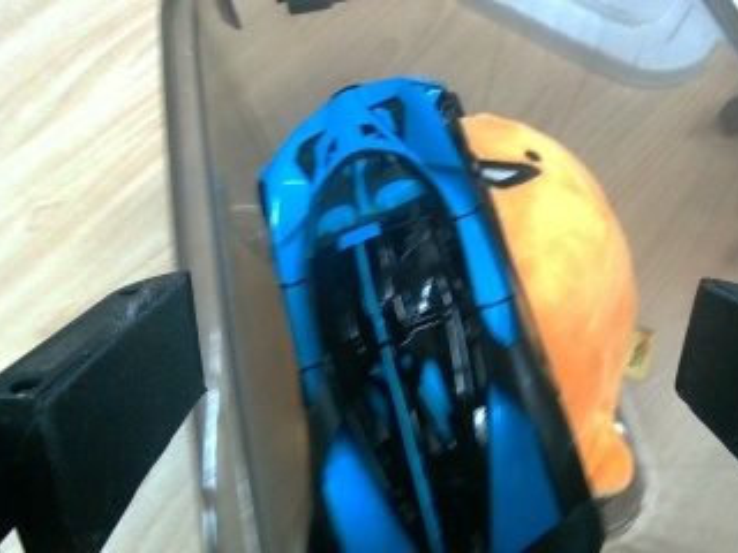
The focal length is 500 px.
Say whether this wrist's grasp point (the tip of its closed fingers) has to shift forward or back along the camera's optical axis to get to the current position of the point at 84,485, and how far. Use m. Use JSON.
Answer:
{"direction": "back", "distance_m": 0.049}

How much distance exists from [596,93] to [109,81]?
29.4 centimetres

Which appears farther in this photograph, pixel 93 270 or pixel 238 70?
pixel 238 70

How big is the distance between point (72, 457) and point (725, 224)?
11.83 inches

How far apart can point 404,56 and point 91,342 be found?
286mm

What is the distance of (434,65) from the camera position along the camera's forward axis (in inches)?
11.96

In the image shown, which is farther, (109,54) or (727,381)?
(109,54)

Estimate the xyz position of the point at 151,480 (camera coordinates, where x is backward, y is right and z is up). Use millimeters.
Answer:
(-223, -95, -90)

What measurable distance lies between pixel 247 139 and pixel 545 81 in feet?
0.59

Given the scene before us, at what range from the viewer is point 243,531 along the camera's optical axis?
0.21 metres

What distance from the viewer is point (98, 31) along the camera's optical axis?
32.7 centimetres

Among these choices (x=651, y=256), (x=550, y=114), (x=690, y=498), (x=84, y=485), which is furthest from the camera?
(x=550, y=114)

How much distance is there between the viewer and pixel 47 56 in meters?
0.32

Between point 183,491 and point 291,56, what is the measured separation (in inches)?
9.83

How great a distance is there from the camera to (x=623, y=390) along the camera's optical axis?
22.7cm

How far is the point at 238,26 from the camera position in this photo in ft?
1.06

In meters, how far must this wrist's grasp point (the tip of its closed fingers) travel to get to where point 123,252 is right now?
0.21

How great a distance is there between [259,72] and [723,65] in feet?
0.93

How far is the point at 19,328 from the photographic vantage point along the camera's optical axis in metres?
0.25

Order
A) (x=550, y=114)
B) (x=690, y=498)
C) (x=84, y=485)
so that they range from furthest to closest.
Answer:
(x=550, y=114)
(x=690, y=498)
(x=84, y=485)

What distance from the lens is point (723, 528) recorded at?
0.20 m

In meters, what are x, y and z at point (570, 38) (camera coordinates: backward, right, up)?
(-0.305, 0.126, 0.149)

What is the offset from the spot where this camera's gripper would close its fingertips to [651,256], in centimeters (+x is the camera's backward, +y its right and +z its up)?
(-13.7, 13.1, 1.8)

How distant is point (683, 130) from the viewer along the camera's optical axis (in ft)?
0.91

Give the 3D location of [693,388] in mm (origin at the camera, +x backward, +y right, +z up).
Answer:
(-86, 58, -20)

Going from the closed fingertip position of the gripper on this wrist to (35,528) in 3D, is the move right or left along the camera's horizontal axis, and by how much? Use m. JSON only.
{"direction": "left", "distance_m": 0.054}

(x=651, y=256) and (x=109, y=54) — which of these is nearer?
(x=651, y=256)
